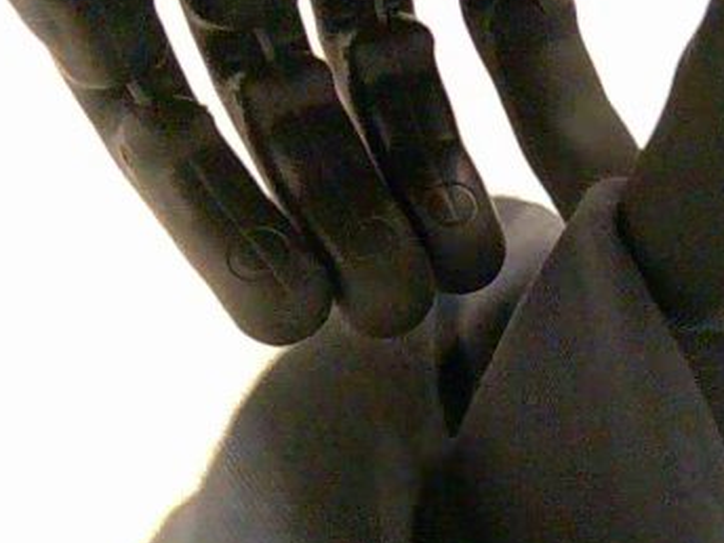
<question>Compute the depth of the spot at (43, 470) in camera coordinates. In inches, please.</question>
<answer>23.9 inches</answer>
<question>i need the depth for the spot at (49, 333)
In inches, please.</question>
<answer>23.8 inches</answer>
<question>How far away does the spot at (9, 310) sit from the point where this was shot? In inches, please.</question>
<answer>23.5 inches</answer>
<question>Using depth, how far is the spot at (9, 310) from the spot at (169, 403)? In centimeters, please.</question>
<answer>12.4 centimeters</answer>
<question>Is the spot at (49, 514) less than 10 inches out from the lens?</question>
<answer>no</answer>
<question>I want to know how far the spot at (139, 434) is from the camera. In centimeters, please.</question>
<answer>62.4 centimeters</answer>
